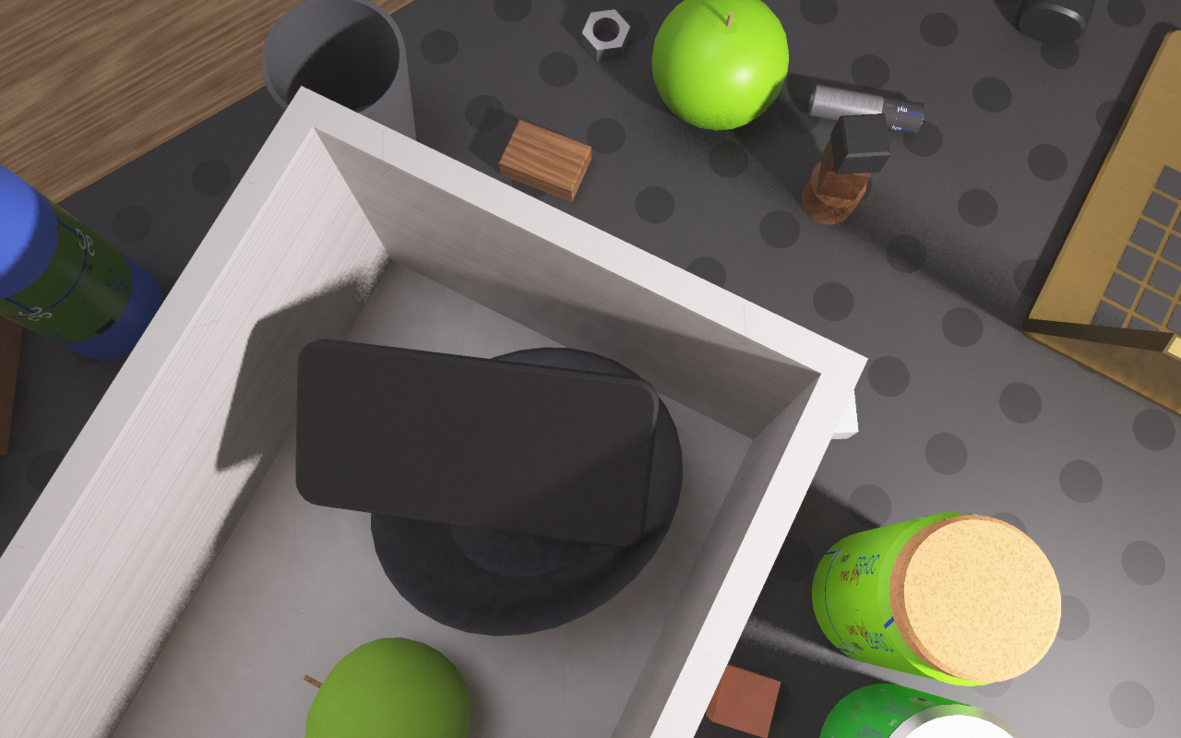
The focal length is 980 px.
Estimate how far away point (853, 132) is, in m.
0.50
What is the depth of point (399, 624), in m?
0.52
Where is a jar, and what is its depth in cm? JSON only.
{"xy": [940, 599], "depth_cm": 38.4}
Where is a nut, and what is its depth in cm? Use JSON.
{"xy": [605, 24], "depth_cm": 60.2}
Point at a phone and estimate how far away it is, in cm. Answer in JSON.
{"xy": [475, 441], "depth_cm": 42.4}
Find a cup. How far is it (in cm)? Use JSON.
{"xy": [341, 60], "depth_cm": 55.1}
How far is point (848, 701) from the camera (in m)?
0.50
